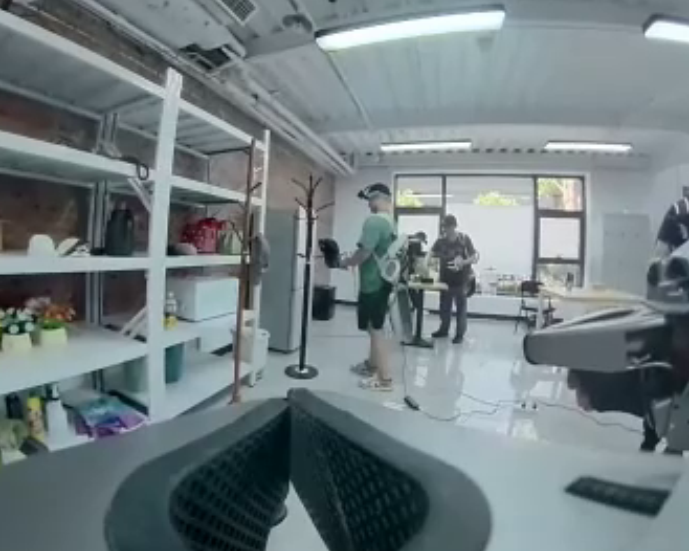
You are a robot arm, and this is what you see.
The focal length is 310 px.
From the camera's point of view, is the spot at pixel column 363, row 273 more than 1.1 m away? (yes/no)
yes

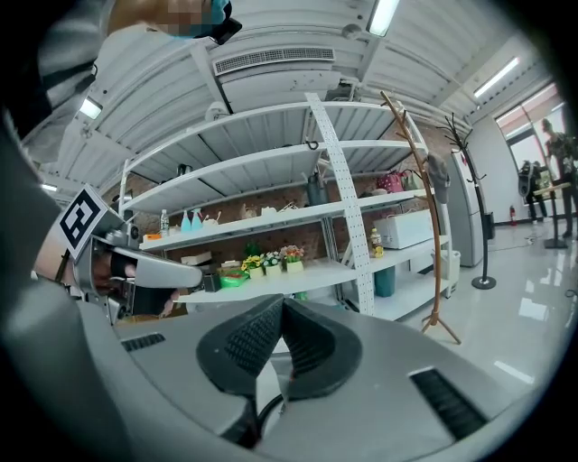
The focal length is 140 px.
From the camera's point of view, is the spot at pixel column 168, row 274 more than 0.05 m away? (yes/no)
yes

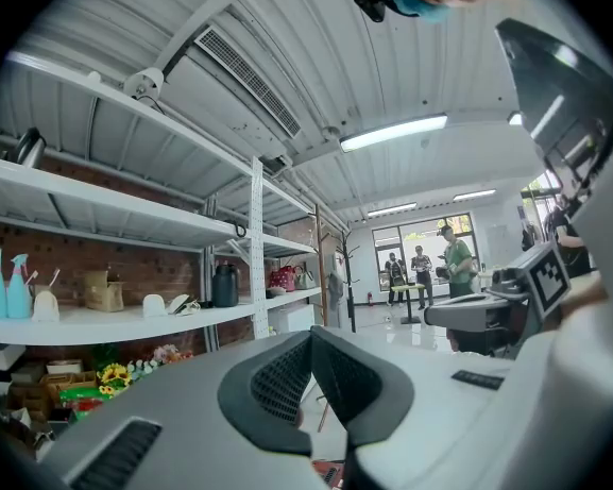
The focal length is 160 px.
From the camera's point of view, is the spot at pixel column 204, row 259 more than 0.9 m away? (yes/no)
yes

